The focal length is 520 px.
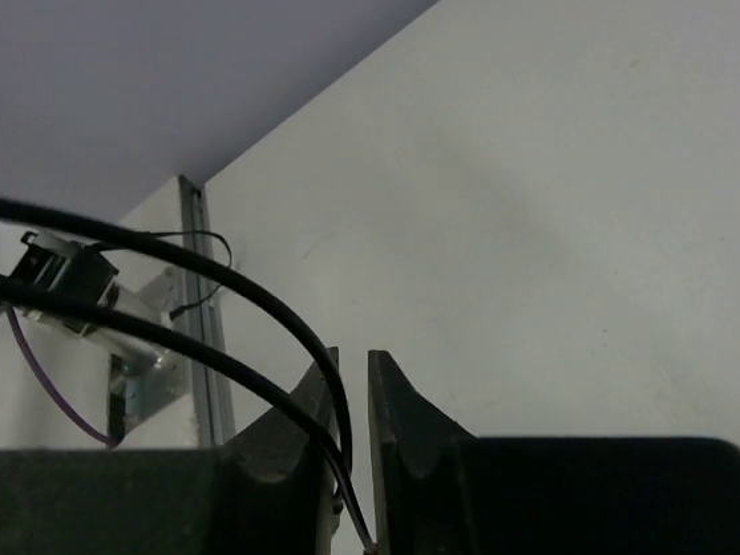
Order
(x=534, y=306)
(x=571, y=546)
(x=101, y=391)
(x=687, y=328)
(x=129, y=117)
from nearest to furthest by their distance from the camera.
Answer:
(x=571, y=546), (x=687, y=328), (x=534, y=306), (x=101, y=391), (x=129, y=117)

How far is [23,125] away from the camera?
2.152 ft

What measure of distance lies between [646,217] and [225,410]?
1.239 feet

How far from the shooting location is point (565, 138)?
0.43 metres

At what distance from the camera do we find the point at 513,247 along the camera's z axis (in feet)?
1.33

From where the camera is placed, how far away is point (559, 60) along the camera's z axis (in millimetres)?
488

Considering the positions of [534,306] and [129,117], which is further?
[129,117]

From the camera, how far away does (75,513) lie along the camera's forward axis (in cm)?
3.1

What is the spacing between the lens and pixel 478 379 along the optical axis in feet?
1.19

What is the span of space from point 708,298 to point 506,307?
4.87 inches

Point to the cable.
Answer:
(267, 299)

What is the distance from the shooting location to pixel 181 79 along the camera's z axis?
674 millimetres

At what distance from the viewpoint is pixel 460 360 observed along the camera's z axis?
0.38 m

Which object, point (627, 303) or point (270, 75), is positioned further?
point (270, 75)

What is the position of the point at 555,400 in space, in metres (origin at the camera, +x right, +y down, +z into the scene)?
(0.116, 0.077, 0.329)

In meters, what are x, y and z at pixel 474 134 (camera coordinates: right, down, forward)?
(0.099, -0.135, 0.495)

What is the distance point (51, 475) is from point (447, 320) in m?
0.38

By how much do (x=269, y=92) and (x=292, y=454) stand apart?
714mm
